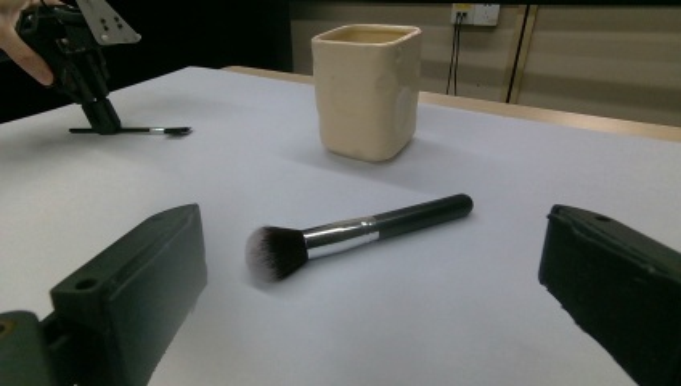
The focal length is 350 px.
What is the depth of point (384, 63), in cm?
27.5
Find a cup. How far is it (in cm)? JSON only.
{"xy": [365, 53], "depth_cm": 27.4}
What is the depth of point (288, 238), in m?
0.22
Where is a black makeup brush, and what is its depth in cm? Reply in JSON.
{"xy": [280, 246], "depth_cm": 21.5}
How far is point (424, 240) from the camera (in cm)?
24.5
